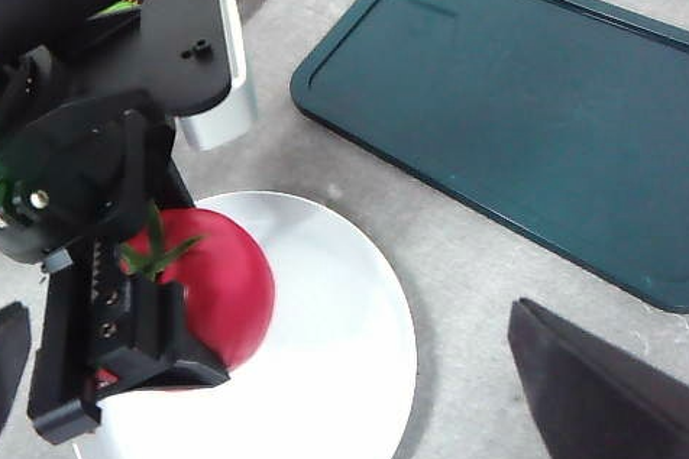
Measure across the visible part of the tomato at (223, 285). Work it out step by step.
Physical size ≈ 6.0 cm
Opposite edges: (176, 208), (259, 345)
Size in pixels = √((259 − 176)² + (345 − 208)²) = 160 px
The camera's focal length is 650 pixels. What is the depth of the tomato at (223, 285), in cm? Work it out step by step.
Depth = focal length × physical size ÷ size in pixels = 650 × 6.0 ÷ 160 = 24.4 cm
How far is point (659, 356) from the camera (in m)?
0.311
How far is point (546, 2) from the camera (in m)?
0.424
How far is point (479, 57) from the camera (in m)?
0.414
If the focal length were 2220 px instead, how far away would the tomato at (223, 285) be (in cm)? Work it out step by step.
Depth = focal length × physical size ÷ size in pixels = 2220 × 6.0 ÷ 160 = 83.2 cm
